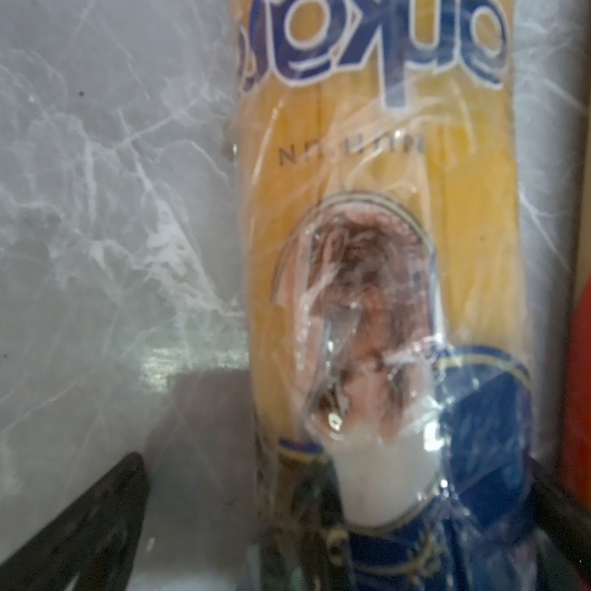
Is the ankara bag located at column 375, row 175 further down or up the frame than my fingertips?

up

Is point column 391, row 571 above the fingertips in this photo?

no

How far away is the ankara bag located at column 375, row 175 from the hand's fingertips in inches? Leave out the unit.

2.9

